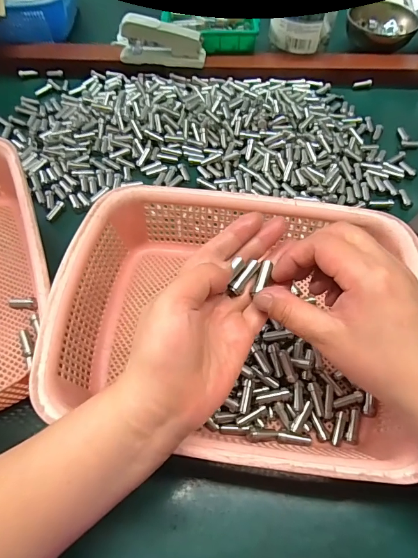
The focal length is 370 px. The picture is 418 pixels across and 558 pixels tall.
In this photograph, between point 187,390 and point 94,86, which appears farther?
point 94,86

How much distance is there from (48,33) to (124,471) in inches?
25.21

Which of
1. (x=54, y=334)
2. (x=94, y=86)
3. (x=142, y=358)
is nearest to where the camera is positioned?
(x=142, y=358)

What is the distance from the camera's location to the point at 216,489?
0.956 ft

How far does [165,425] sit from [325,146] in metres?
0.392

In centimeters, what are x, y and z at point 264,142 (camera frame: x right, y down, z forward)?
(7.1, -17.5, 47.7)

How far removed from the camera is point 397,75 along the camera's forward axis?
1.773 feet

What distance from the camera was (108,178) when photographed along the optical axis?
44.7 centimetres

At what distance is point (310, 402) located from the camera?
0.988ft

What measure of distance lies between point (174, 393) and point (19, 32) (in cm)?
61.7

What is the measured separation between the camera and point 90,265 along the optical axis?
1.052ft

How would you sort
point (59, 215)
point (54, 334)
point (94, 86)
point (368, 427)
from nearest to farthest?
point (54, 334)
point (368, 427)
point (59, 215)
point (94, 86)

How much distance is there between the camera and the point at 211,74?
0.546 meters

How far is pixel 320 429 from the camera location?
301 mm

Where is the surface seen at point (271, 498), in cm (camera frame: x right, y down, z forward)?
(4.8, 16.9, 28.6)

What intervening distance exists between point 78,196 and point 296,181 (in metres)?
0.258

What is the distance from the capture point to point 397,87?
21.24 inches

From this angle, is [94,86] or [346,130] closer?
[346,130]

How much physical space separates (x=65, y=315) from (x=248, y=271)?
0.148m

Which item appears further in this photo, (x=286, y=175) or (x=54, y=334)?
(x=286, y=175)

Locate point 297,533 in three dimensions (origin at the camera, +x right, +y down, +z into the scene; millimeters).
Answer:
(66, 188, 275)

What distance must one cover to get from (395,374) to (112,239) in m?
0.256

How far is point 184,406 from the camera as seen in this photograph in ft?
0.670
